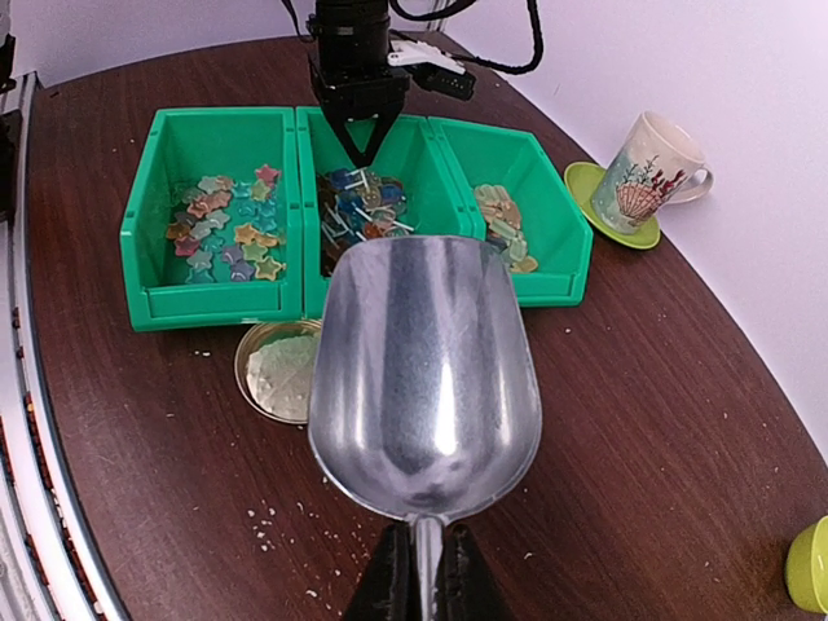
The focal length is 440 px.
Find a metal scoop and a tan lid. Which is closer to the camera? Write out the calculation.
Metal scoop: at (426, 369), depth ≈ 11.8 cm
Tan lid: at (278, 373), depth ≈ 29.3 cm
Depths: 11.8 < 29.3
Closer to the camera: metal scoop
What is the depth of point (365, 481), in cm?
9.4
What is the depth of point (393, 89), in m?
0.312
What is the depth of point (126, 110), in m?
0.396
